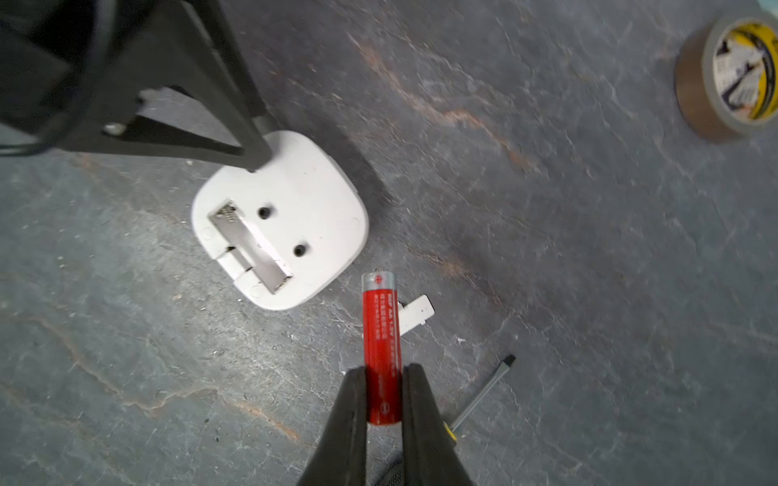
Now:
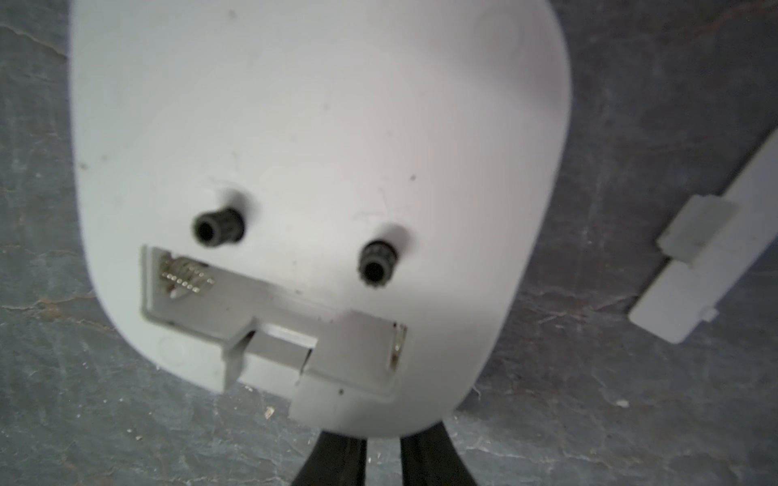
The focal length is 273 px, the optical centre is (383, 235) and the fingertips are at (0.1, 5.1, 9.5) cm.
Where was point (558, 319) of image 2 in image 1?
[339, 322]
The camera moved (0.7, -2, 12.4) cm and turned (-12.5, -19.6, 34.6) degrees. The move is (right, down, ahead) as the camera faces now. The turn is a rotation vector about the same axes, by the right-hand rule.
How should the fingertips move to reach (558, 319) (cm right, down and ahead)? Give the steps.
Match in image 1: (339, 322)
Lens distortion: small
Corrected for the turn = (339, 322) rotated by (12.5, 19.6, -34.6) degrees = (467, 246)
Parallax in x = 467 - 558 = -91 px
Pixels from centre = 467 - 383 = 84 px
Depth = (focal length × move right - pixels from centre × move ahead) / parallax = (273 × 0.7 - 84 × 12.4) / (-91) = (191.1 - 1041.6) / (-91) = -850.5 / (-91) = 9.3 cm
Right of the camera ≈ 6.0 cm
Down from the camera ≈ 2.7 cm
Offset = (right, down, depth) - fingertips = (6.0, 2.7, 9.3) - (0.1, 5.1, 9.5) = (5.9, -2.4, -0.2) cm
Would the fingertips close on that exact spot? no
